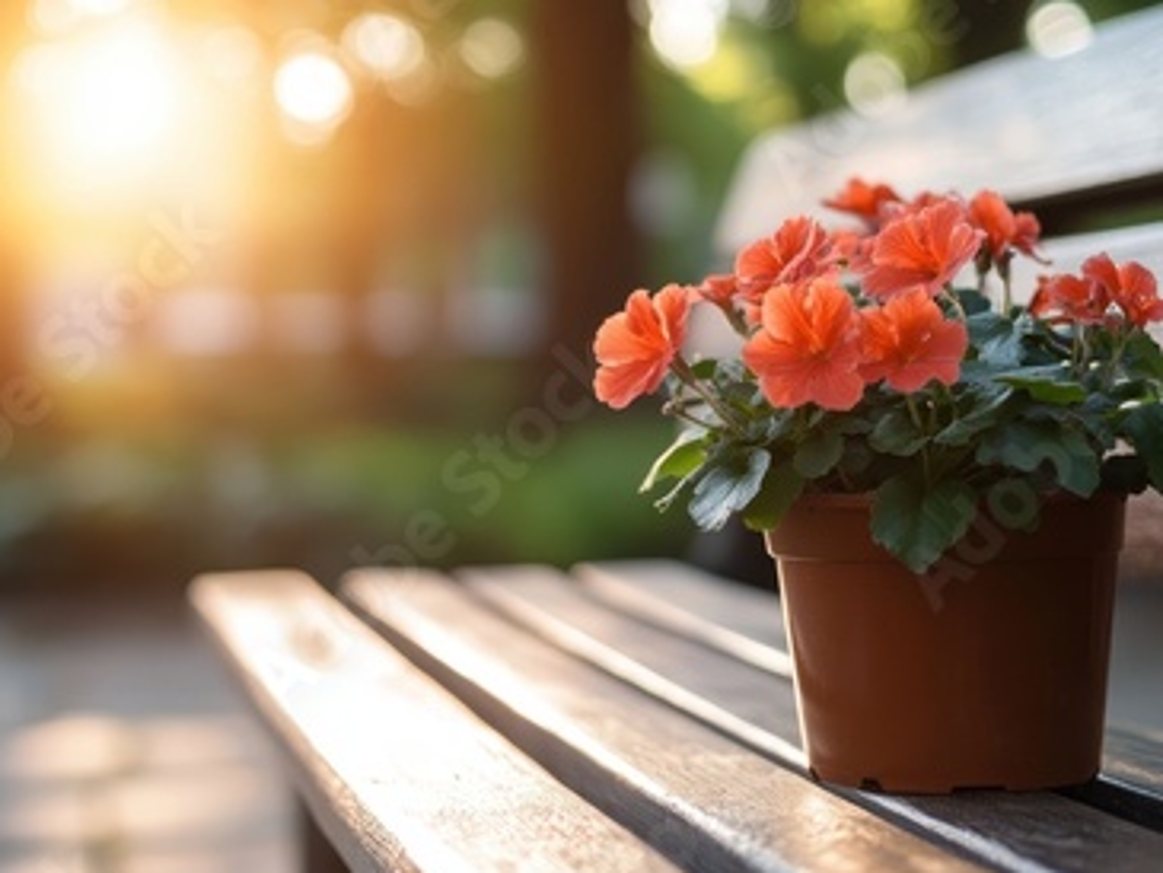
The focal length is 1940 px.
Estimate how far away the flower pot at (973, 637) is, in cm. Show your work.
Opposite edges: (765, 536), (1124, 536)
Physical size ≈ 23.6 cm
Apparent size = 1124 − 765 = 359 px
Depth = focal length × physical size ÷ apparent size = 1940 × 23.6 ÷ 359 = 127.5 cm
